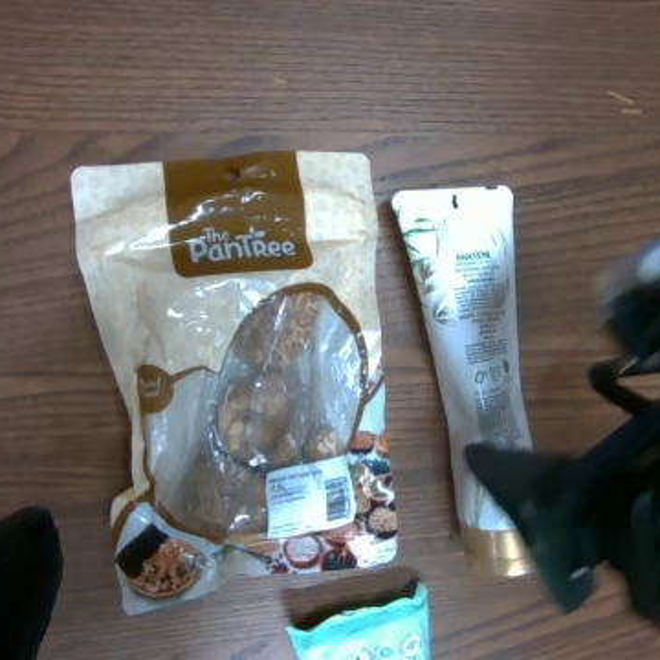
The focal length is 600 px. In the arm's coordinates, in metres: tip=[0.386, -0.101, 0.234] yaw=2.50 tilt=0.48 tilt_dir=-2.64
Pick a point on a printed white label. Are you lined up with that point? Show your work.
Printed white label: pixel (310, 488)
Spot straight below the gripper: (272, 385)
Error right in the image ~ 0.020 m
Error up in the image ~ -0.055 m
Image right, in the arm's axes = (cos(yaw), sin(yaw)) = (cos(2.50), sin(2.50)) = (-0.801, 0.598)
Image up, in the arm's axes = (-sin(yaw), cos(yaw)) = (-0.598, -0.801)
Move = error right * image right + error up * image up = 0.020 * (-0.801, 0.598) + (-0.055) * (-0.598, -0.801) = (0.017, 0.056) m
Goal = tip + move = (0.386, -0.101) + (0.017, 0.056) = (0.403, -0.045) m
Distance to move = sqrt(0.017**2 + 0.056**2) = 0.059 m
Lined up (within 0.02 m)? 0.059 >= 0.02, so no
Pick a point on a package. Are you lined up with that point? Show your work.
Package: pixel (228, 244)
Spot straight below the gripper: (272, 385)
Error right in the image ~ -0.023 m
Error up in the image ~ 0.070 m
Image right, in the arm's axes = (cos(yaw), sin(yaw)) = (cos(2.50), sin(2.50)) = (-0.801, 0.598)
Image up, in the arm's axes = (-sin(yaw), cos(yaw)) = (-0.598, -0.801)
Move = error right * image right + error up * image up = -0.023 * (-0.801, 0.598) + 0.070 * (-0.598, -0.801) = (-0.023, -0.070) m
Goal = tip + move = (0.386, -0.101) + (-0.023, -0.070) = (0.363, -0.171) m
Distance to move = sqrt((-0.023)**2 + (-0.070)**2) = 0.074 m
Lined up (within 0.02 m)? 0.074 >= 0.02, so no
